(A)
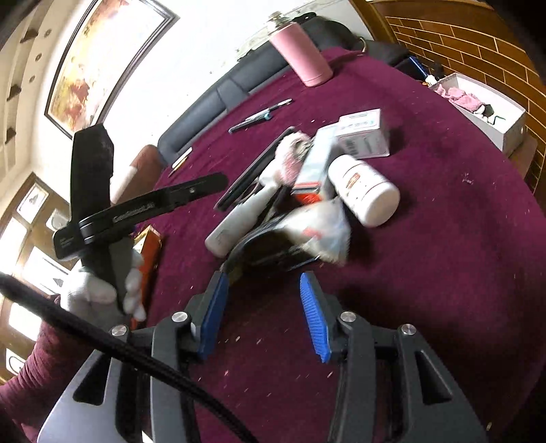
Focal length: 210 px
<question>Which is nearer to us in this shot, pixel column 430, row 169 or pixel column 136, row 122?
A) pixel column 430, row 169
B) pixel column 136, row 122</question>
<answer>A)</answer>
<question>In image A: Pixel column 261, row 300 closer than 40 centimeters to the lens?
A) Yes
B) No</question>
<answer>A)</answer>
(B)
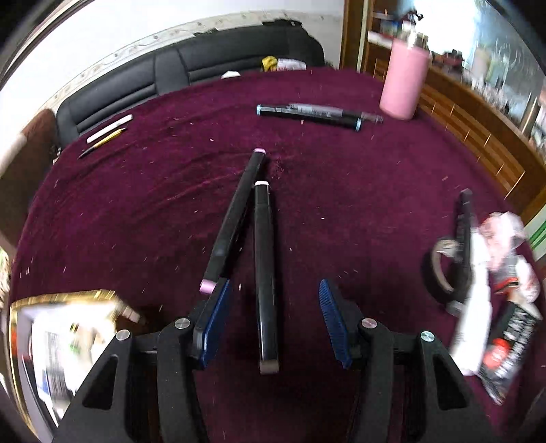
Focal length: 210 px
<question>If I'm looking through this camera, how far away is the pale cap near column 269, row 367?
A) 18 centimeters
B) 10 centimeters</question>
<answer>B)</answer>
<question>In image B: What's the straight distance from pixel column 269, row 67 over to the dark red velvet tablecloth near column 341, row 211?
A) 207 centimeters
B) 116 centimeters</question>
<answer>B)</answer>
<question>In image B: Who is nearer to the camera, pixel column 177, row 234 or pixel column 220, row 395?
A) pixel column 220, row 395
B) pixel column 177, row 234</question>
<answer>A)</answer>
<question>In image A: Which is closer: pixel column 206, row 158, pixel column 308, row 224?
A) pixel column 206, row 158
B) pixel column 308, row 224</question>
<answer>B)</answer>
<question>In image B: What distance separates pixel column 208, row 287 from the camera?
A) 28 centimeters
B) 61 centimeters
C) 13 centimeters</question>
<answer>C)</answer>
